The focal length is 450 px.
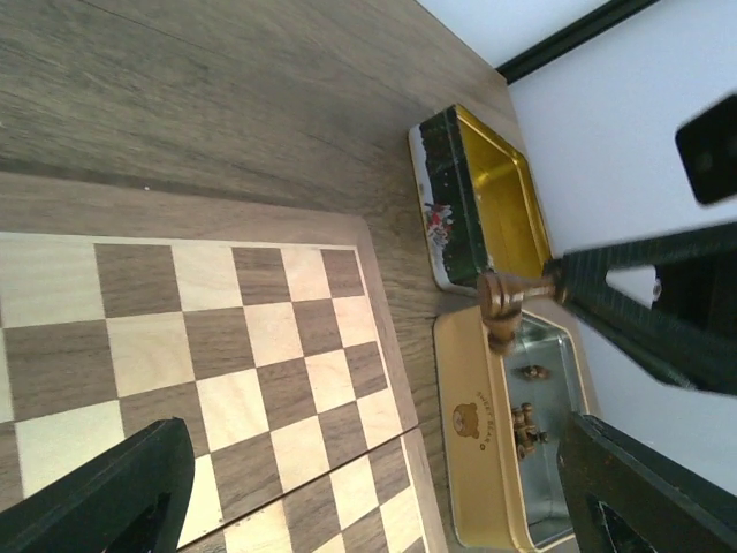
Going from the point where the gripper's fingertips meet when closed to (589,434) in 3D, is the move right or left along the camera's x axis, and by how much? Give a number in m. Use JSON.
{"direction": "right", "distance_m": 0.039}

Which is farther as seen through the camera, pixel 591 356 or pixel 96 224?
pixel 591 356

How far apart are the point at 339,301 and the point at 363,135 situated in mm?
180

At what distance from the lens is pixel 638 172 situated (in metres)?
0.697

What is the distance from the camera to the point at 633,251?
16.7 cm

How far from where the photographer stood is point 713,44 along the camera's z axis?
25.22 inches

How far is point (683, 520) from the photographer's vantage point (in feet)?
0.190

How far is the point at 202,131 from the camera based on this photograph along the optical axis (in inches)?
10.11

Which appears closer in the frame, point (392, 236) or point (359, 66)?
point (392, 236)

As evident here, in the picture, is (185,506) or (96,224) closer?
(185,506)

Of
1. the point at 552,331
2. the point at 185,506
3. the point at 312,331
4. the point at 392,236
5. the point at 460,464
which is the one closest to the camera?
the point at 185,506

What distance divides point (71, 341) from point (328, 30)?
340 millimetres

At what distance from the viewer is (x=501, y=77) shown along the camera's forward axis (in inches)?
30.04

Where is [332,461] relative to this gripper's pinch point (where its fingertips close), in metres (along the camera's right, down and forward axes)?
(-0.021, 0.058, 0.134)

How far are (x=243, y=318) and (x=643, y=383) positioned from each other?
68.6 cm

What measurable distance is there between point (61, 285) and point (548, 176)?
77.0cm

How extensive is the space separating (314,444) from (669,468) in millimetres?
182

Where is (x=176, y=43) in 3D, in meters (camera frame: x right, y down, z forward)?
(-0.114, -0.138, 0.260)

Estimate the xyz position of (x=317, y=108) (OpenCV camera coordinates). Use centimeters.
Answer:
(-4.3, -13.2, 34.6)

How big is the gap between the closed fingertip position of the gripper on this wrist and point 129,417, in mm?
114

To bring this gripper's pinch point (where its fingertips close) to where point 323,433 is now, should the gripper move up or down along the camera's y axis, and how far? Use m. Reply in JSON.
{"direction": "down", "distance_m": 0.044}

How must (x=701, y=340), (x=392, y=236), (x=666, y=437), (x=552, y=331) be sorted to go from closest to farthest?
(x=701, y=340)
(x=392, y=236)
(x=552, y=331)
(x=666, y=437)

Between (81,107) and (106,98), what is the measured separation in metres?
0.015

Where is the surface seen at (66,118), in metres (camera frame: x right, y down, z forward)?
(-0.138, -0.073, 0.201)

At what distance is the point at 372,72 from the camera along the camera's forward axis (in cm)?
42.9

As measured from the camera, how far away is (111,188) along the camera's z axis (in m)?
0.182

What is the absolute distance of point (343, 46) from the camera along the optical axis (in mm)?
403
